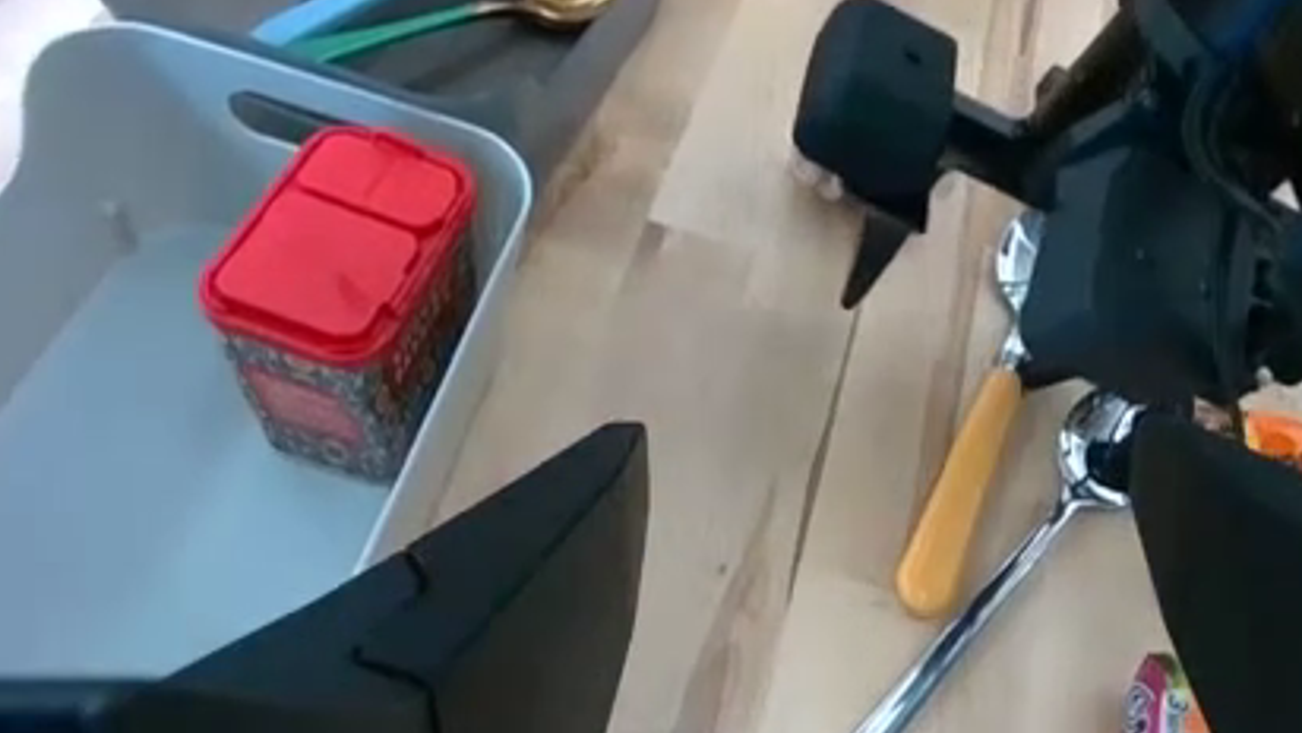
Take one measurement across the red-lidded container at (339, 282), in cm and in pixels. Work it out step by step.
Real size ≈ 6.3 cm
Opposite edges: (229, 242), (457, 343)
Apparent size = sqrt((457 - 229)^2 + (343 - 242)^2) = 249 px
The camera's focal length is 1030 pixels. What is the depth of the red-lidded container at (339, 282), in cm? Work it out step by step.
Depth = focal length * real size / apparent size = 1030 * 6.3 / 249 = 26.1 cm
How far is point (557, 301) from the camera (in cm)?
35.8
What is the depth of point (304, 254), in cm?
24.9
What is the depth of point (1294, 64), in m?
0.218
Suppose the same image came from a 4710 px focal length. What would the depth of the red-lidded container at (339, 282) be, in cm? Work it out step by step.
Depth = focal length * real size / apparent size = 4710 * 6.3 / 249 = 119.2 cm
